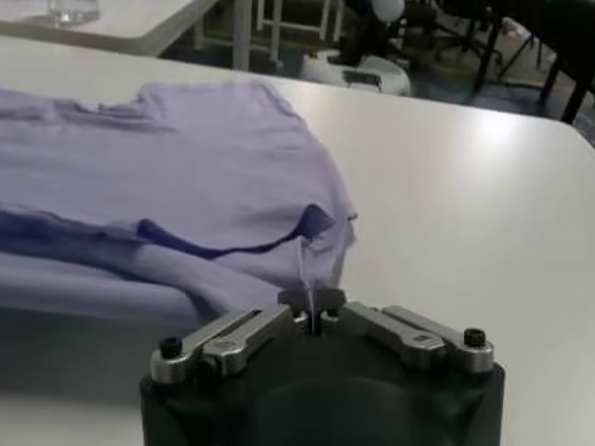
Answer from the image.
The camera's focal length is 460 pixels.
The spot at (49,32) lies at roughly 678 mm from the camera.
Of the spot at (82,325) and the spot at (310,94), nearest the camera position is the spot at (82,325).
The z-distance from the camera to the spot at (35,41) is 678 mm.
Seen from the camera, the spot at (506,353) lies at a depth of 285 mm.
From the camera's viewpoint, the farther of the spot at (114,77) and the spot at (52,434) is the spot at (114,77).
